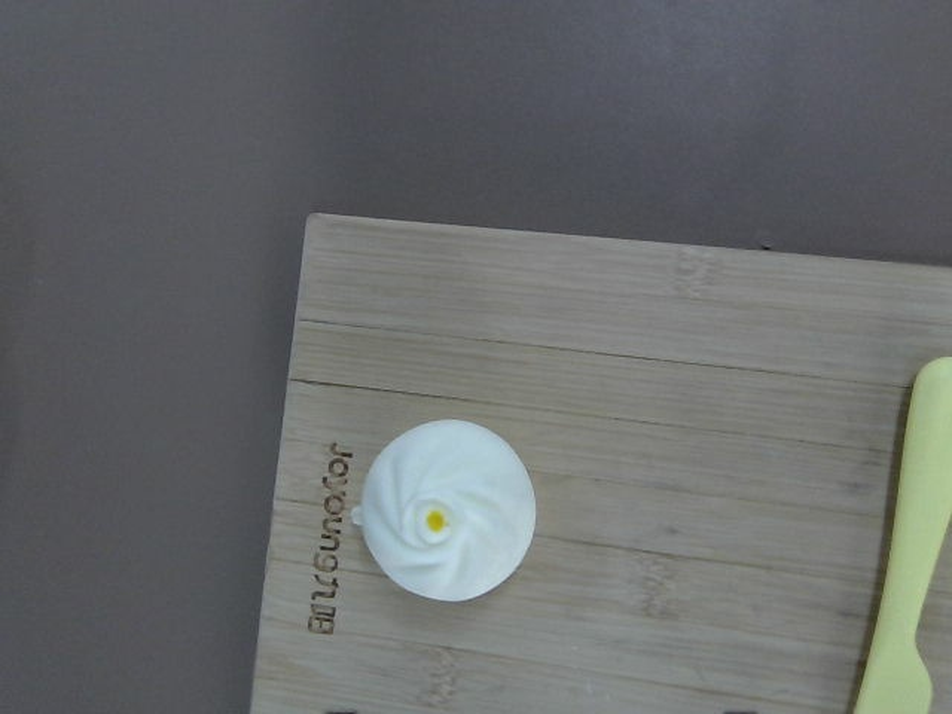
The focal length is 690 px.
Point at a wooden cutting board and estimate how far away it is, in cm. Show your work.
Position in the image: (699, 402)
Opposite edges: (281, 462), (888, 515)
Size in the image = sqrt((888 - 281)**2 + (515 - 462)**2) = 609 px
Actual size ~ 21.8 cm
Distance from the camera = focal length * actual size / size in the image = 690 * 21.8 / 609 = 24.7 cm
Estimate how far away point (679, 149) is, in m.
0.260
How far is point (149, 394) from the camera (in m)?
0.282
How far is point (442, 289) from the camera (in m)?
0.257
